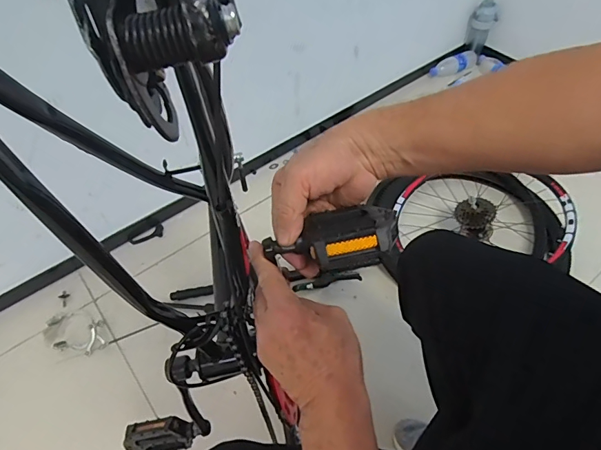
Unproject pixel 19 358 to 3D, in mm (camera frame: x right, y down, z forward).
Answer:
(-670, 320, 1003)

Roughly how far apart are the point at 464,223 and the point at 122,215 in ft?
3.220

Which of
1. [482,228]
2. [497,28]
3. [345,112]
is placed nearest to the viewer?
[482,228]

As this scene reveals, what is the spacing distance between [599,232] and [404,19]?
929 millimetres

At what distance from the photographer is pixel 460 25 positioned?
165.1 cm

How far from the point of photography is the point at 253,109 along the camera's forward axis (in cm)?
134.9

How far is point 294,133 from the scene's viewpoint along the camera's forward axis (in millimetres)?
1460

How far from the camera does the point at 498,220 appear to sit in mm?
1123

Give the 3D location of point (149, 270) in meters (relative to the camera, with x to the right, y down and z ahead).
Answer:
(-0.414, 0.124, 1.154)

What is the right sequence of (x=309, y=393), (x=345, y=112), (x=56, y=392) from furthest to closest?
(x=345, y=112)
(x=56, y=392)
(x=309, y=393)

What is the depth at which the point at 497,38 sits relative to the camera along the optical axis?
1.724m

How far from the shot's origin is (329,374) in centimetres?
33.7

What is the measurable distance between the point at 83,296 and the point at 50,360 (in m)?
0.165

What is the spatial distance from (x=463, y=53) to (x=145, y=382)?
167.9 cm

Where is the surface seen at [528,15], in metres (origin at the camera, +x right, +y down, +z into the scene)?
(0.882, -0.810, 1.622)

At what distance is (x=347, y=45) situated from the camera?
4.519 feet

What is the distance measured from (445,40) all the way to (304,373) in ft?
5.525

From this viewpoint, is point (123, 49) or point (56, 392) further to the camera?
point (56, 392)

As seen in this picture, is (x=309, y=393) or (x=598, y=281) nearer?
(x=309, y=393)

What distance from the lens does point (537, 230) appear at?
1.099 meters

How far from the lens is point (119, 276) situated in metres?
0.355

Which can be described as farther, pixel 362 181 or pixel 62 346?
pixel 62 346

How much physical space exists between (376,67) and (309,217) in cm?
122.5
